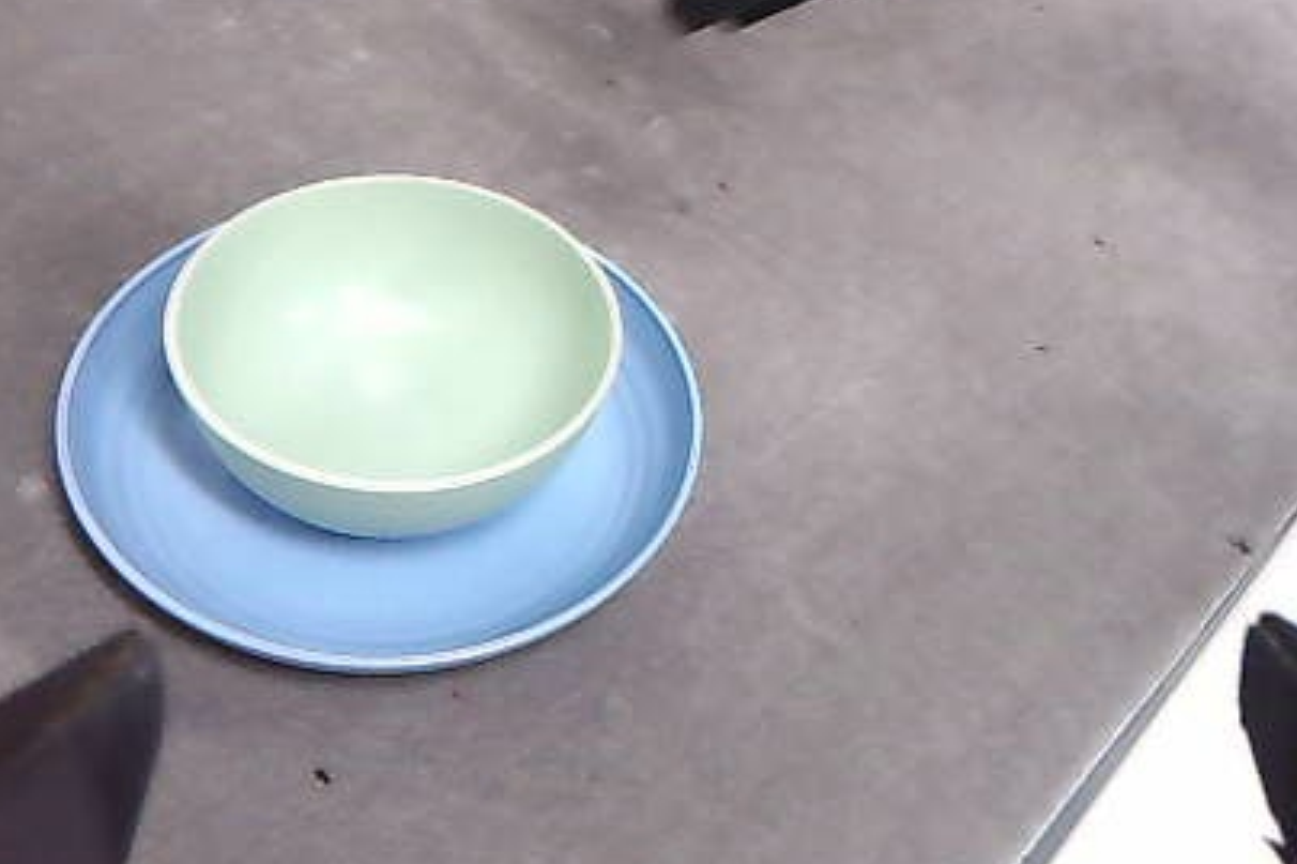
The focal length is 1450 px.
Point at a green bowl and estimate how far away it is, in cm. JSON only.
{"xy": [386, 345], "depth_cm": 51.2}
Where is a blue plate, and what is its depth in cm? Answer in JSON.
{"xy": [274, 586], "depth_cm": 44.2}
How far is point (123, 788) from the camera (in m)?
0.115
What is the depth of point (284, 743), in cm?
40.9
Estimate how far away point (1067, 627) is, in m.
0.483
